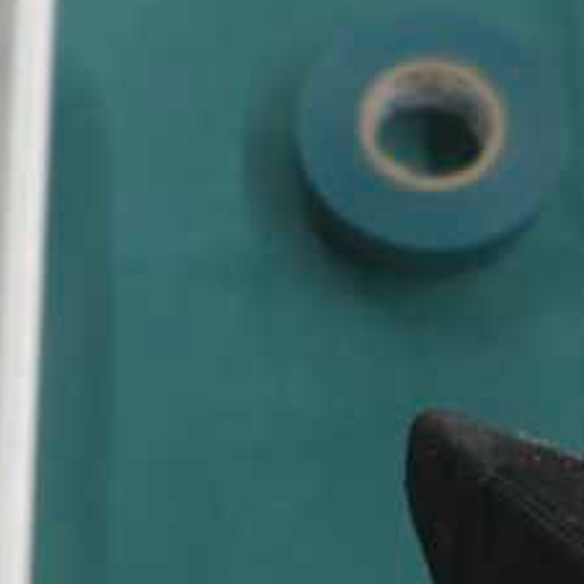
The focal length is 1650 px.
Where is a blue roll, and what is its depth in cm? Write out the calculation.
Pixel: (448, 63)
Opposite edges: (298, 138), (564, 138)
Apparent size = 564 - 298 = 266 px
Real size ~ 6.9 cm
Distance from the camera = focal length * real size / apparent size = 1650 * 6.9 / 266 = 42.8 cm
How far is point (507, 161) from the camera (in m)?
0.43
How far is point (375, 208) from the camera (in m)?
0.43
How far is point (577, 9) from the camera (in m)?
0.46
